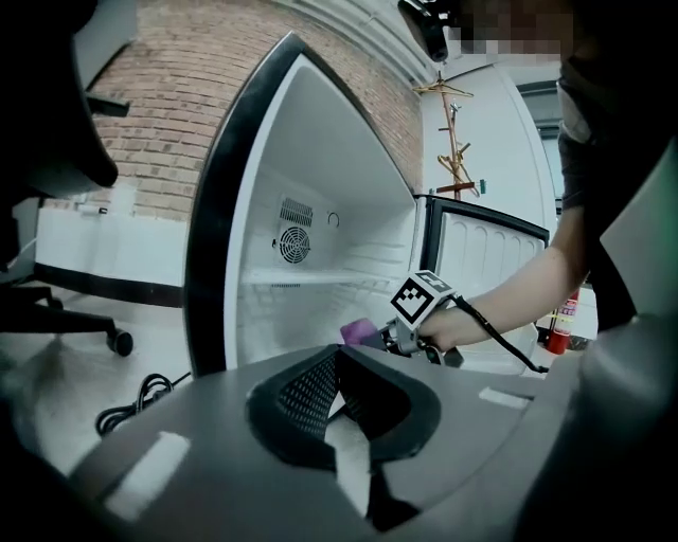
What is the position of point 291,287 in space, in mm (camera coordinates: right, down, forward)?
(-113, 45, 381)

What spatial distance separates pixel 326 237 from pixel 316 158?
0.716 feet

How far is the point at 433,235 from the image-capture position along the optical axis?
33.3 cm

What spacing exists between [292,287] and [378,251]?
23.7cm

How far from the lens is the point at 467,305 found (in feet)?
0.596

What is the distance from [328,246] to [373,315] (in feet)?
0.739

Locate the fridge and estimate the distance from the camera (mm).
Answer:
[318,245], 408 mm

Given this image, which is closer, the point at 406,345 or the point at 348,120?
the point at 348,120

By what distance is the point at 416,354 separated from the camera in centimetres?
20.8

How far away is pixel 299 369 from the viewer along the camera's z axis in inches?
2.91

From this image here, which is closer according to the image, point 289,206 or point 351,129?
point 351,129

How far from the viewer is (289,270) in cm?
34.8

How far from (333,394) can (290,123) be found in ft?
0.948

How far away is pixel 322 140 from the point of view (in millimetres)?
191

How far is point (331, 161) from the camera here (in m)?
0.243

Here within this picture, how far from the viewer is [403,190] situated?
299 millimetres

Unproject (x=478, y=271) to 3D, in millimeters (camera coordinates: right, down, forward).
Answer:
(338, 6, 315)

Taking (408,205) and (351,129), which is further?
(408,205)
